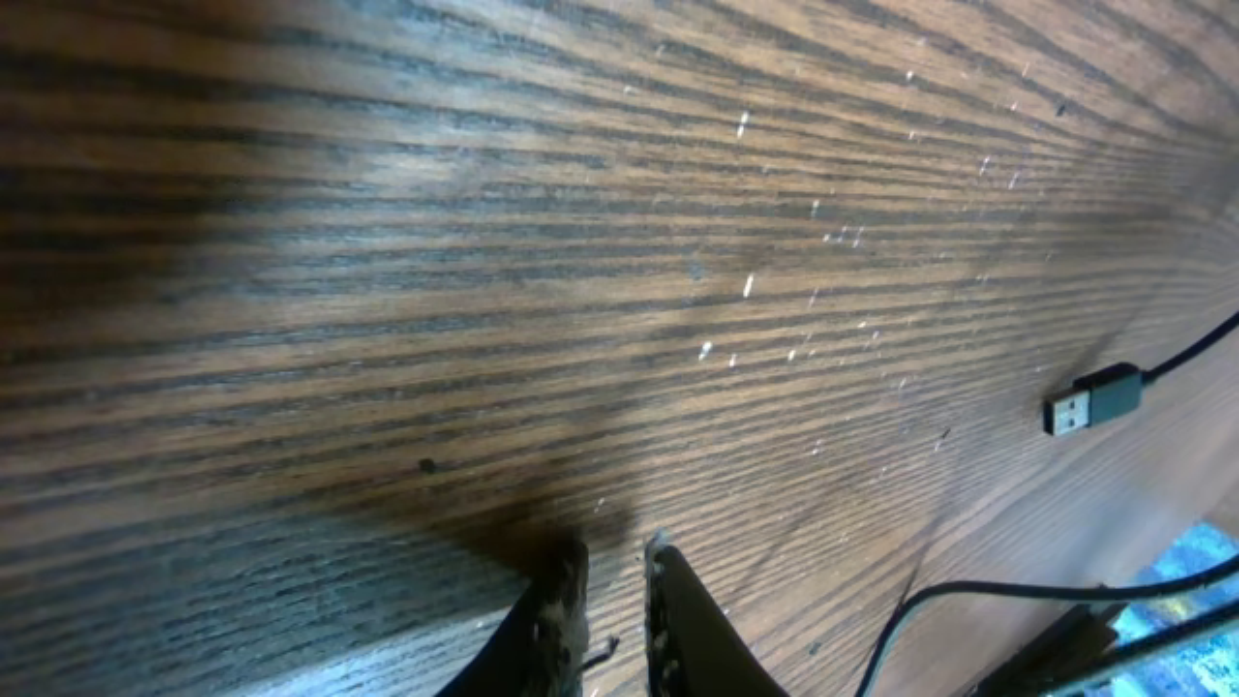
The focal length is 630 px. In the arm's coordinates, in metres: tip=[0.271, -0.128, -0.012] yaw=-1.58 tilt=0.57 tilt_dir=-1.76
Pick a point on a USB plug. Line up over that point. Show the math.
USB plug: pixel (1094, 403)
Going straight down, the gripper lands at: (601, 553)
Offset right in the image ~ 0.172 m
Offset up in the image ~ -0.033 m (measured parallel to the ground, though from here the point appears above the landing spot)
Image right, in the arm's axes = (cos(yaw), sin(yaw)) = (cos(-1.58), sin(-1.58)) = (-0.009, -1.000)
Image up, in the arm's axes = (-sin(yaw), cos(yaw)) = (1.000, -0.009)
Move = offset right * image right + offset up * image up = 0.172 * (-0.009, -1.000) + (-0.033) * (1.000, -0.009) = (-0.035, -0.172) m
New position = tip + move = (0.271, -0.128) + (-0.035, -0.172) = (0.236, -0.300) m
Distance to move = sqrt((-0.035)**2 + (-0.172)**2) = 0.176 m
Lined up already (within 0.02 m)? 0.176 >= 0.02, so no
